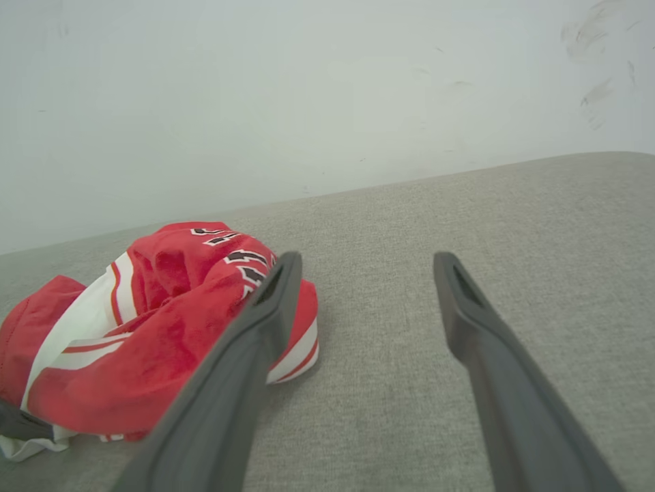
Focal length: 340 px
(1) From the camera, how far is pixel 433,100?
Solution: I'd estimate 487 mm.
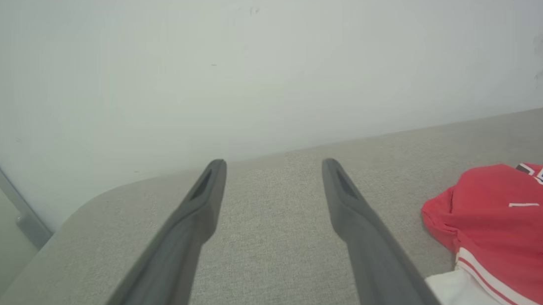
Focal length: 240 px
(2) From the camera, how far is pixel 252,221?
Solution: I'd estimate 315 mm.
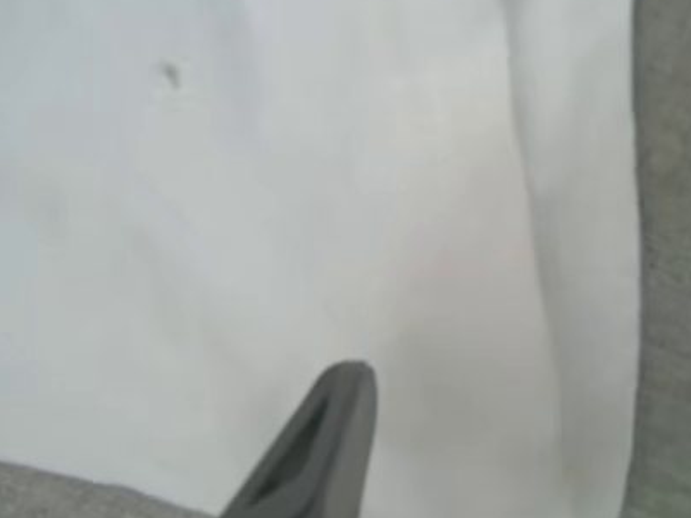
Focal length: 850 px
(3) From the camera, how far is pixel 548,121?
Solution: I'd estimate 104 mm.
